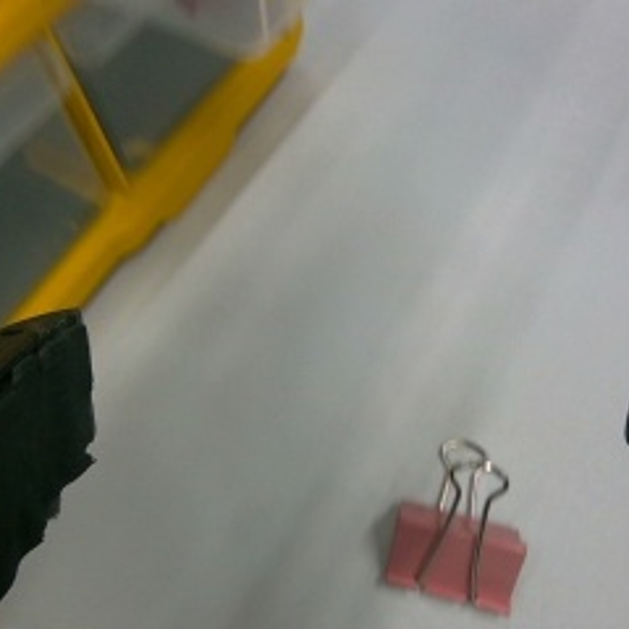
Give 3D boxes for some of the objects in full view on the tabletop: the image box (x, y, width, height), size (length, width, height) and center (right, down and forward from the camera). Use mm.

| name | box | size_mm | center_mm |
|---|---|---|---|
| pink binder clip | [385, 440, 142, 176] | [55, 42, 22] | [50, 69, 198] |

